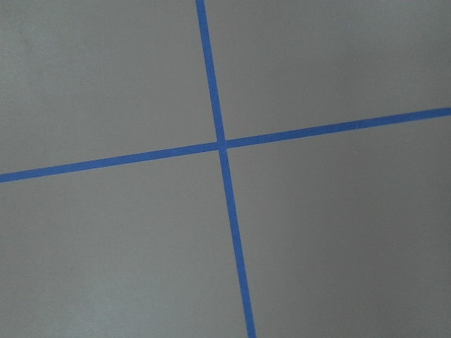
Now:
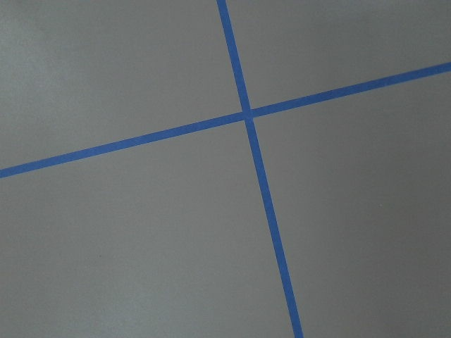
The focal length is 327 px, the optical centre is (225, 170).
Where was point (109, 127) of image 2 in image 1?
[88, 146]
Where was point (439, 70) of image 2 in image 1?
[405, 118]
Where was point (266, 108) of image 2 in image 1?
[239, 140]
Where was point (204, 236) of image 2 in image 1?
[172, 256]
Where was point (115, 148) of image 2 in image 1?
[92, 166]
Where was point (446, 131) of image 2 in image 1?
[405, 176]
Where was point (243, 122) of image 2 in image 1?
[217, 151]
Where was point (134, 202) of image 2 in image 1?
[107, 219]
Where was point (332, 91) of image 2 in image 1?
[303, 130]
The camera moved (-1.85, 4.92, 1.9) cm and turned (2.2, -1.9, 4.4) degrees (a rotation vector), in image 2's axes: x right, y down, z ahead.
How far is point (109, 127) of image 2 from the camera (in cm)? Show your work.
Same point in image 1: (88, 146)
Lens distortion: small
Without the rotation = (88, 146) rotated by (-2.2, 1.9, -4.4) degrees = (100, 169)
Shift in y = 169 - 127 = 42 px
Pixels from centre = 169 - 170 = -1 px
Depth = (focal length * move down - pixels from centre * move ahead) / shift = (327 * 4.92 - (-1) * 1.9) / 42 = (1608.84 - (-1.9)) / 42 = 1610.74 / 42 = 38.4 cm
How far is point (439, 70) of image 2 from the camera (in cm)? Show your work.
Same point in image 1: (405, 118)
Lens distortion: small
Without the rotation = (405, 118) rotated by (-2.2, 1.9, -4.4) degrees = (414, 116)
Shift in y = 116 - 70 = 46 px
Pixels from centre = 116 - 170 = -54 px
Depth = (focal length * move down - pixels from centre * move ahead) / shift = (327 * 4.92 - (-54) * 1.9) / 46 = (1608.84 - (-102.6)) / 46 = 1711.44 / 46 = 37.2 cm
